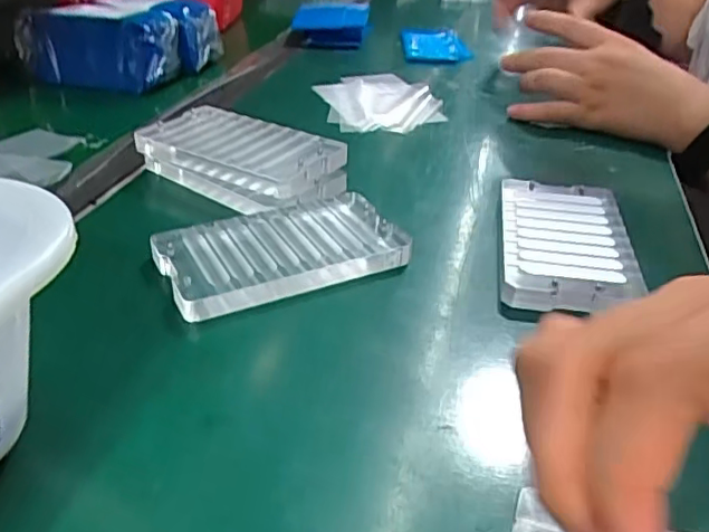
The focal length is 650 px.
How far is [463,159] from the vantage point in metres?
0.463

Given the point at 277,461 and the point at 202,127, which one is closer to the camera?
the point at 277,461

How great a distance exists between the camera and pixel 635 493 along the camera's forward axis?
121 mm

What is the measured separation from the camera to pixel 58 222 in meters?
0.212

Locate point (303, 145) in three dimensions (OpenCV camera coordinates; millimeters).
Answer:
(-32, -75, 408)

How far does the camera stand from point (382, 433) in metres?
0.247

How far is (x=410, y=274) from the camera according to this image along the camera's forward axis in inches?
13.25

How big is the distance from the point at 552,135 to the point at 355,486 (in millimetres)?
357

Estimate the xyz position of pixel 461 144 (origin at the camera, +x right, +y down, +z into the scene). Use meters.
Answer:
(0.079, -0.089, 0.476)

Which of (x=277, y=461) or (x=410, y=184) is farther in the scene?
(x=410, y=184)

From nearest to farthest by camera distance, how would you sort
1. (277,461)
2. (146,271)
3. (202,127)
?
1. (277,461)
2. (146,271)
3. (202,127)

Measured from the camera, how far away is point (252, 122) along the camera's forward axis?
435 millimetres

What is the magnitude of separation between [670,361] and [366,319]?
0.611ft

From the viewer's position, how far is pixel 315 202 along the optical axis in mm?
376

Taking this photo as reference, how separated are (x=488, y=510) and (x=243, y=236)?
19.2 centimetres

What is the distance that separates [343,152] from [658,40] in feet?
1.516

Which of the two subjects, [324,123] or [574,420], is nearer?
[574,420]

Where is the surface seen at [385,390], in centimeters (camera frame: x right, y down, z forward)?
(1.3, 5.1, 26.7)

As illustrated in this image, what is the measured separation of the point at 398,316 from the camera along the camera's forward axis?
0.309m

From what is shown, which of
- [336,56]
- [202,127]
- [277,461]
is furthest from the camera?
[336,56]

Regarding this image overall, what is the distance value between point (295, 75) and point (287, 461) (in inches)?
17.59

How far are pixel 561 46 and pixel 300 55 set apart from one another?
27.5 centimetres

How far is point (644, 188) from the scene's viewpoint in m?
0.481
